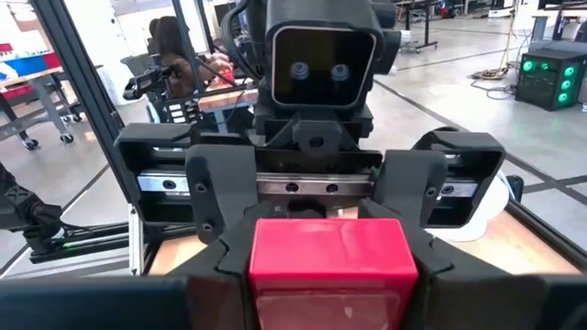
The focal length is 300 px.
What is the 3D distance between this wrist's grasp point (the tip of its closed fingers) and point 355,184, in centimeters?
4.4

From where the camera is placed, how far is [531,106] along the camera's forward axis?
117.48 inches

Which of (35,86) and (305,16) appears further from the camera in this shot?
(35,86)

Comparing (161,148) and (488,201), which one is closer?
(161,148)

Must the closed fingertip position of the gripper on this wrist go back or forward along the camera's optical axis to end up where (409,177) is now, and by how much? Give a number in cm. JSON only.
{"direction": "forward", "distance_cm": 2.0}

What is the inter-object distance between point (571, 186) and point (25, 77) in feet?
18.51

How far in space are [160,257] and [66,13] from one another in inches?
18.49

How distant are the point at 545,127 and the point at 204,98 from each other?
286.1 centimetres

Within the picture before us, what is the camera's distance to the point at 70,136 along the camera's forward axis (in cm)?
419.2

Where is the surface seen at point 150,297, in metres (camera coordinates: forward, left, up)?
(0.035, 0.017, -0.016)

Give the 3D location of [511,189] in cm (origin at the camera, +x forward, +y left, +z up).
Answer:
(59.8, -44.4, -5.3)

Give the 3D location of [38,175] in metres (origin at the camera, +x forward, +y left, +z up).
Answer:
(3.370, 2.907, -0.143)

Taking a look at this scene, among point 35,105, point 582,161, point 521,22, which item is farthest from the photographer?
point 35,105

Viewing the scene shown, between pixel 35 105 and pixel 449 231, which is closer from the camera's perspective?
pixel 449 231

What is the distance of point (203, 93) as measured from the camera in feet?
6.28

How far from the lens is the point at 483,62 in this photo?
4.53 meters

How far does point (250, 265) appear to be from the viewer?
0.06m

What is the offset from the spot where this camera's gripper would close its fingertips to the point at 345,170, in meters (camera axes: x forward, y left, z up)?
(0.045, -0.017, 0.014)

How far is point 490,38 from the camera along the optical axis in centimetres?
524.9

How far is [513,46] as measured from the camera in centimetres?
419.0

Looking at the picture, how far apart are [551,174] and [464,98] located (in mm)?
1713

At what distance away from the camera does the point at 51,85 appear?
4.46 m

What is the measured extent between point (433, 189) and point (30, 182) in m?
4.25

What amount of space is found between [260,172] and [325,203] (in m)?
0.04

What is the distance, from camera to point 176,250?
63.3 cm

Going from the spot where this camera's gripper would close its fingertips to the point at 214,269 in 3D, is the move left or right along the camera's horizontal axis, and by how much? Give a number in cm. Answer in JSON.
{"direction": "left", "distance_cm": 2.6}

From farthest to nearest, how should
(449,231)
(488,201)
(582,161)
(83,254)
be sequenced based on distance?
(582,161)
(83,254)
(449,231)
(488,201)
